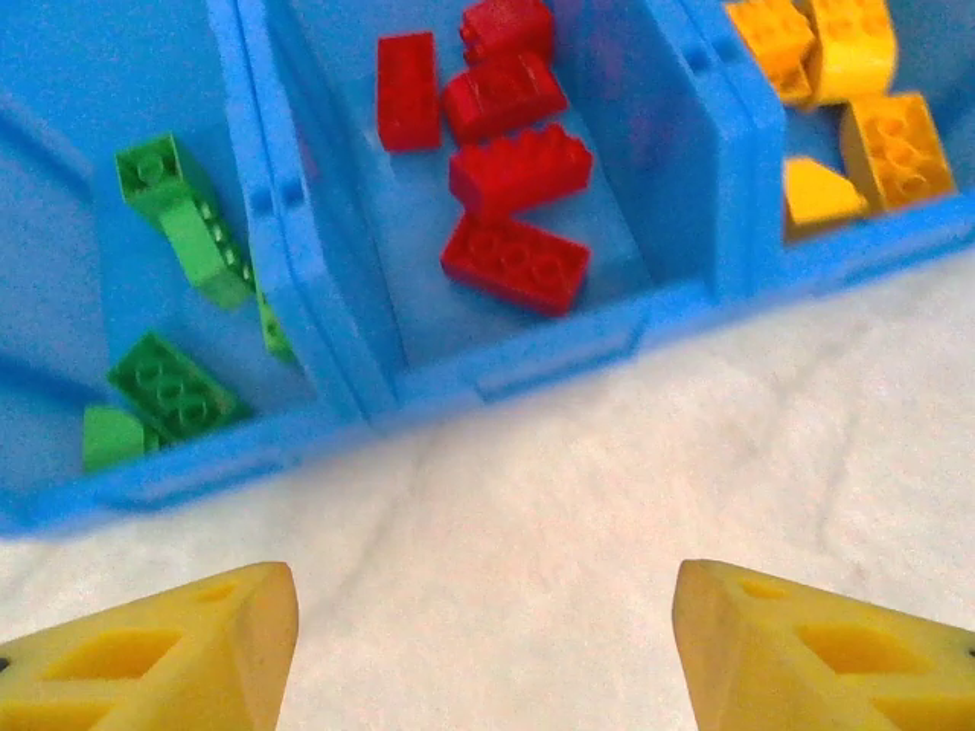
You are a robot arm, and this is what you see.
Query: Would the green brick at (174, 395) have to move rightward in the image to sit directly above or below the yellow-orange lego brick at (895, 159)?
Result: yes
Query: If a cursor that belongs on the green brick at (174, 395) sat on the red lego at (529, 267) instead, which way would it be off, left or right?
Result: right
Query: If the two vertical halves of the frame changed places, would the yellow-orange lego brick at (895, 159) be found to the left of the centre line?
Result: yes
